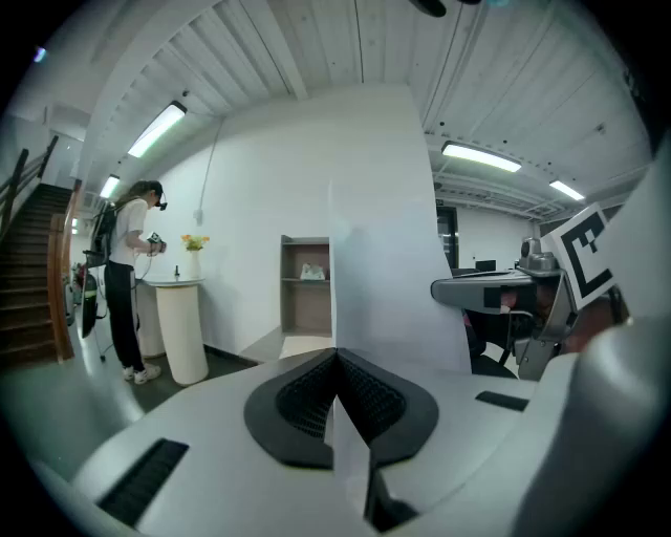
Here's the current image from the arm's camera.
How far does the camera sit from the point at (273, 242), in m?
About 1.081 metres

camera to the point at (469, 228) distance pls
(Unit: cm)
About 320.7 centimetres

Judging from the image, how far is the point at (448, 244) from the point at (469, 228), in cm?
About 76.7 centimetres

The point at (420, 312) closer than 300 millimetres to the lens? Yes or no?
Yes

